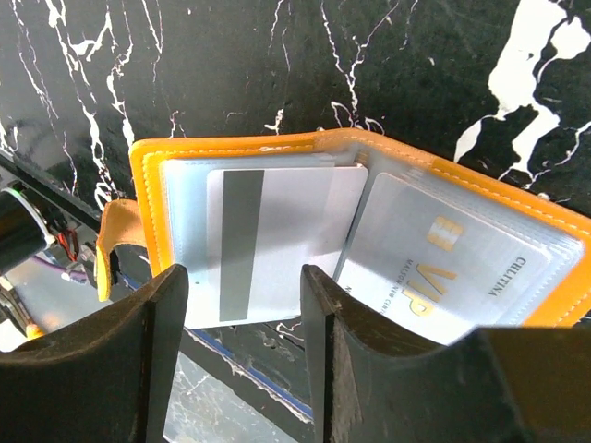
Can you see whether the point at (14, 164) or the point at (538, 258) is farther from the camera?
the point at (14, 164)

